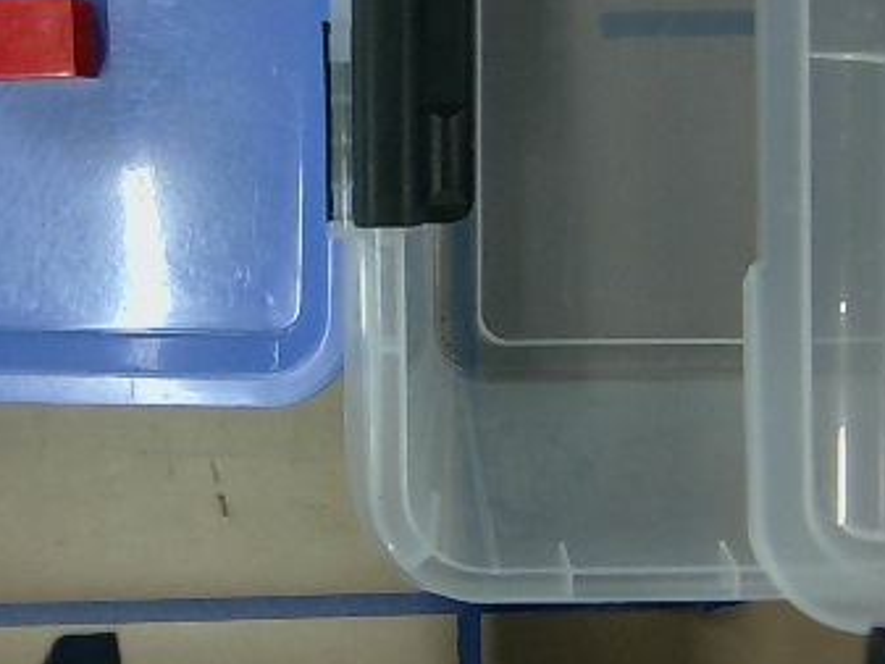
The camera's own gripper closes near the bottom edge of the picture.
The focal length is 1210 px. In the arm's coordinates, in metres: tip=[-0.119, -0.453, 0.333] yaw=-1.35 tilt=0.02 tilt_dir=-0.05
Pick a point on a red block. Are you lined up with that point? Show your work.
Red block: at (40, 32)
Where the gripper would land: (433, 275)
Error right in the image ≈ -0.148 m
Error up in the image ≈ 0.098 m
Image right, in the arm's axes = (cos(yaw), sin(yaw)) = (cos(-1.35), sin(-1.35)) = (0.219, -0.976)
Image up, in the arm's axes = (-sin(yaw), cos(yaw)) = (0.976, 0.219)
Move = error right × image right + error up × image up = -0.148 × (0.219, -0.976) + 0.098 × (0.976, 0.219) = (0.063, 0.166) m
New position = tip + move = (-0.119, -0.453) + (0.063, 0.166) = (-0.056, -0.287) m
Distance to move = √(0.063² + 0.166²) = 0.178 m
Lined up (within 0.02 m)? 0.178 ≥ 0.02, so no
